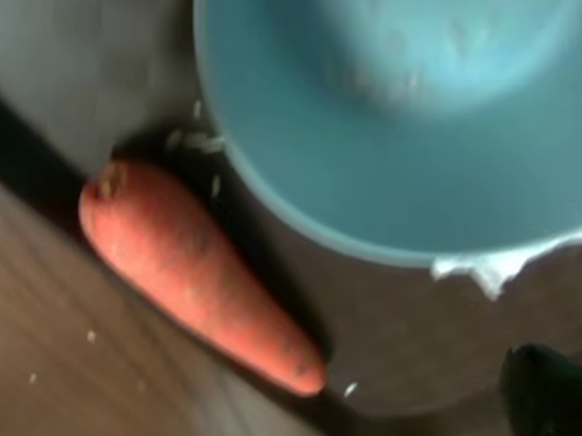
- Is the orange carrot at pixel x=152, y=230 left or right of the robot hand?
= left
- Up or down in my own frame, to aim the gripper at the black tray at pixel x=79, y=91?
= up
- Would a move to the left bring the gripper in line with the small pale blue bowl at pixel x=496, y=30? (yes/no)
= no
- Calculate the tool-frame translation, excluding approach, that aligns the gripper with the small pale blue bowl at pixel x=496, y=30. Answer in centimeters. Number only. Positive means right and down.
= [6.6, -4.3]
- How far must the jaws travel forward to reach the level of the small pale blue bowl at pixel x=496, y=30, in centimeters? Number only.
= 7.5
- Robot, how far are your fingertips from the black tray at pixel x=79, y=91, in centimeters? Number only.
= 8.7
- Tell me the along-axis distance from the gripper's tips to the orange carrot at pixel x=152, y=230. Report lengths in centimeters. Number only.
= 5.3
